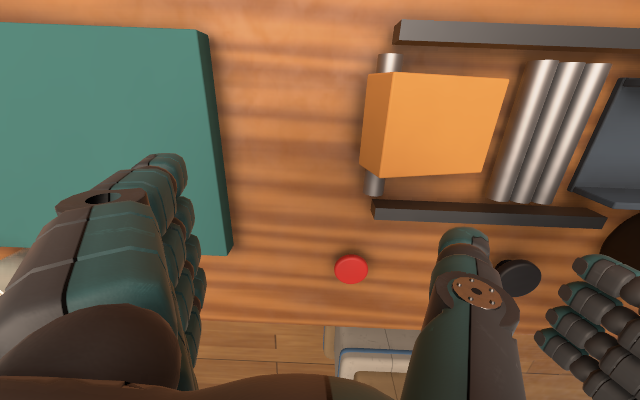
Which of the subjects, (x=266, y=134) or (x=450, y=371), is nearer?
(x=450, y=371)

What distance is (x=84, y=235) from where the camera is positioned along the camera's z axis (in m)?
0.06

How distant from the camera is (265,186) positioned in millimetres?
330

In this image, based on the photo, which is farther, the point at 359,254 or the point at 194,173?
the point at 359,254

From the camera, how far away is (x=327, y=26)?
0.26m

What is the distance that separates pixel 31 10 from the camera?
25.8cm

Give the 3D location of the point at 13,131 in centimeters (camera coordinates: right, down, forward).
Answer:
(-33.9, -7.6, 28.0)

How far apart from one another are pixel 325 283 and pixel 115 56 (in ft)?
1.22

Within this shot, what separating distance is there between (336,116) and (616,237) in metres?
0.41

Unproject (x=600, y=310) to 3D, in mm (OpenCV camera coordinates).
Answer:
(217, 85, 196)

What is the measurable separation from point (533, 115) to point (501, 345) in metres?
0.28

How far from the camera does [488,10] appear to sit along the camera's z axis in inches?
9.83

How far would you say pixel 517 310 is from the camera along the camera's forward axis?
10.0 cm

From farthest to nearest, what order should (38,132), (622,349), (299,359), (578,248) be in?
(299,359) → (578,248) → (38,132) → (622,349)

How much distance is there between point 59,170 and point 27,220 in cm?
9.8

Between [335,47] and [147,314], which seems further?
[335,47]

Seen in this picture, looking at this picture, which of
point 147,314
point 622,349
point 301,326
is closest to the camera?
point 147,314

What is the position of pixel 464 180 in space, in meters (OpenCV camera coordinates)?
(0.183, -0.025, 0.321)

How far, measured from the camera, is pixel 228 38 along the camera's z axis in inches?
10.40

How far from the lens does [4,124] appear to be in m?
0.28

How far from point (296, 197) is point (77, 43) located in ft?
0.88

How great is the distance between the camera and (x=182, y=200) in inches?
6.26

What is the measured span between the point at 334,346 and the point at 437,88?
0.91 metres
